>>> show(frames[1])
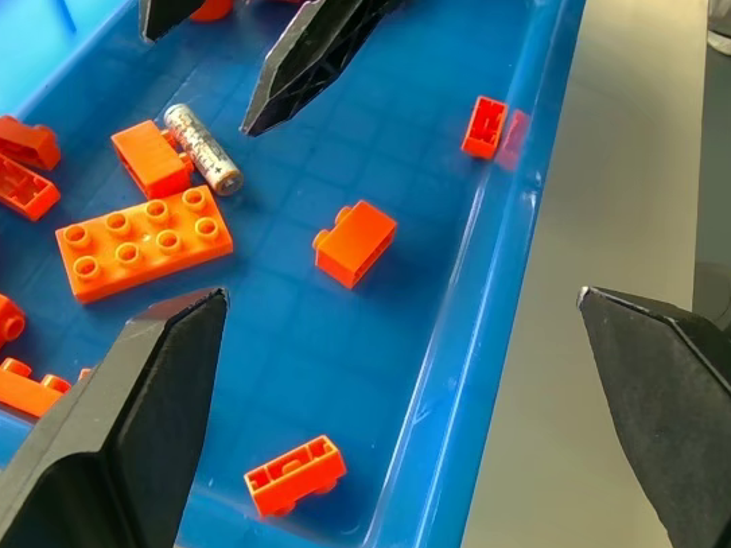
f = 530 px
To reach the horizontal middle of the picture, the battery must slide right.
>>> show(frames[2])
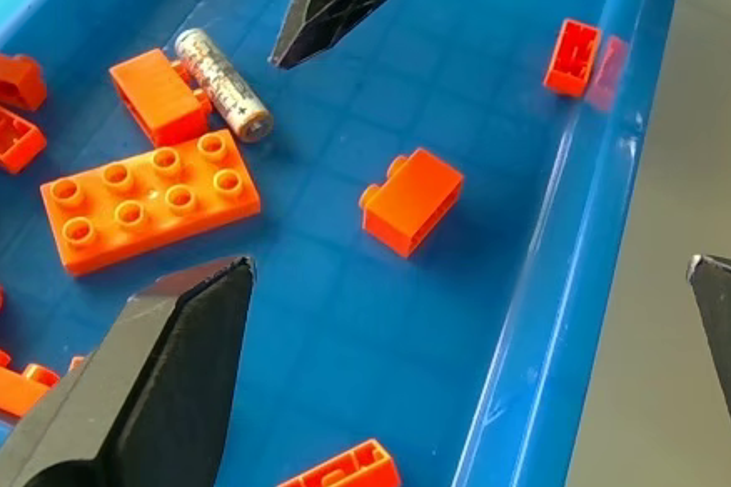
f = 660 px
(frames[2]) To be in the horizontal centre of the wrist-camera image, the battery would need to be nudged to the right.
